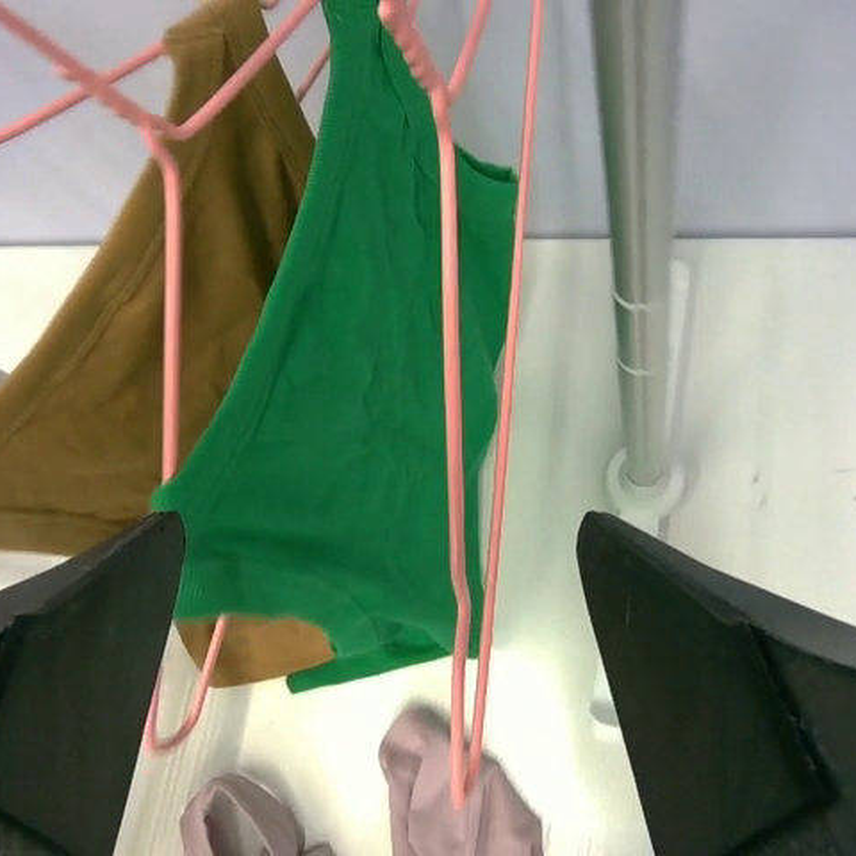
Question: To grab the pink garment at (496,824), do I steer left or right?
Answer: right

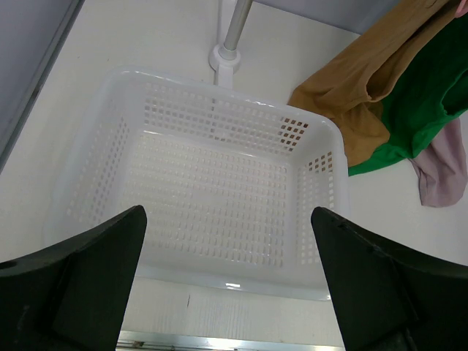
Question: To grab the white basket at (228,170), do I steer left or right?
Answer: left

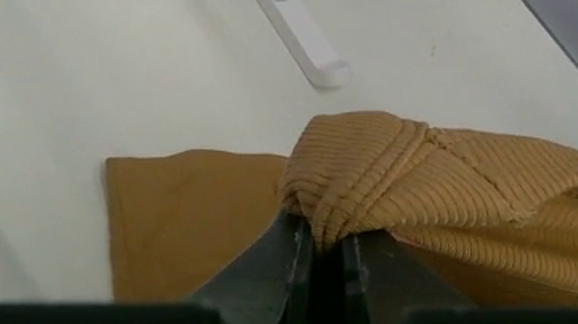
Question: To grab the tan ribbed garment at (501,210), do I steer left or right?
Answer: right

